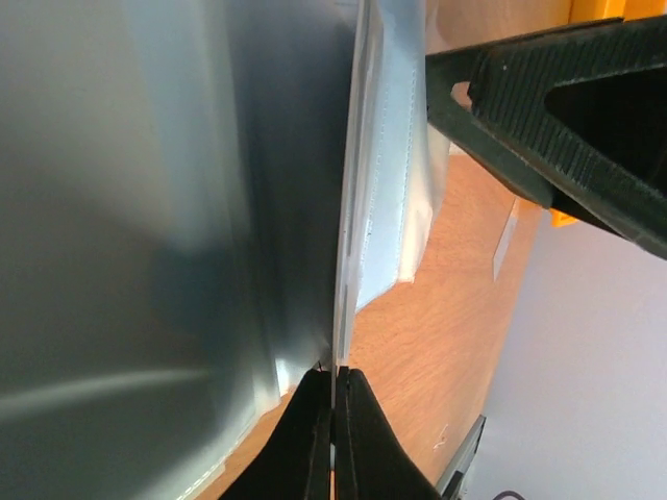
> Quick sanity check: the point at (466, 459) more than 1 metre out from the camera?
No
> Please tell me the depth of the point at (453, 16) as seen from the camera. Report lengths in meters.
~0.156 metres
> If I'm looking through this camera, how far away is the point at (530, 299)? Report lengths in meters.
~0.727 metres
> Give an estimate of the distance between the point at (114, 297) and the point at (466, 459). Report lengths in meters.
~0.720 metres
